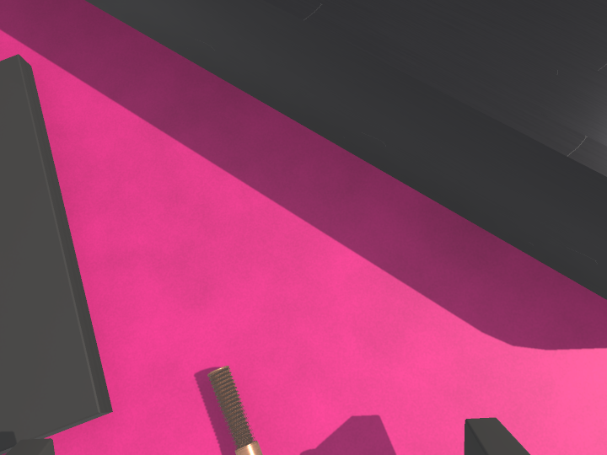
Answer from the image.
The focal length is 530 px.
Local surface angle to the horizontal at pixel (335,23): 0 degrees
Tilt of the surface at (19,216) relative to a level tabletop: 0 degrees
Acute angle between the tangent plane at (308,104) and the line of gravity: 0 degrees
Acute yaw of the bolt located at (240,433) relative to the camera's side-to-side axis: 66 degrees
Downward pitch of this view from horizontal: 72 degrees
